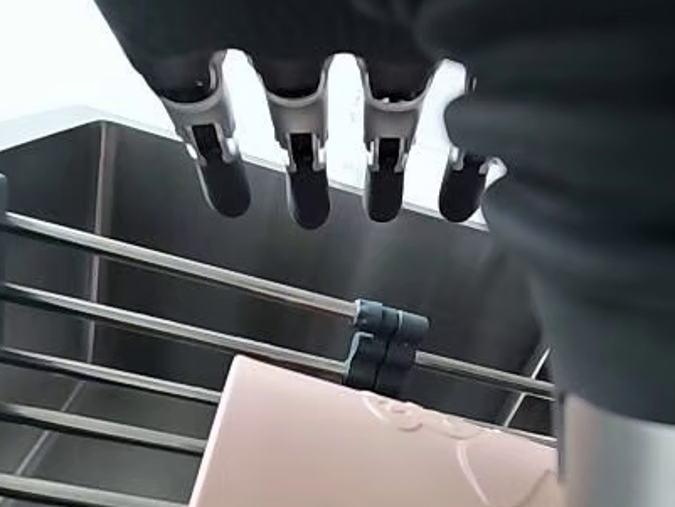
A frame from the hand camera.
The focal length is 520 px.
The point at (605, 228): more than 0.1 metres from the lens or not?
No

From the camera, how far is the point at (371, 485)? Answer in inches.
That's 4.2 inches.

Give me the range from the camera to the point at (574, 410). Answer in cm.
I'd estimate 5.9 centimetres.

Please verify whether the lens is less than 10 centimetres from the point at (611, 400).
Yes

